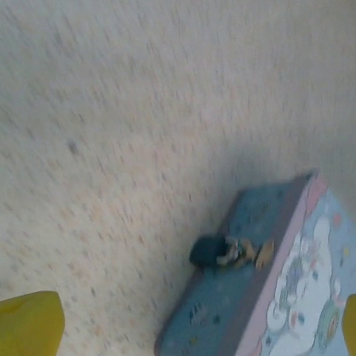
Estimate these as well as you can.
How much reach is still needed along the approach axis to get level with the padlock at (210,250), in centimetres? Don't use digits.

Thirteen centimetres.

What's the fingertip-to-target distance if the target is the tin at (307,281), in centimetres? Don't use digits.

Sixteen centimetres.

Is the gripper lined up with the padlock at (210,250) to within 5 centimetres?

No.

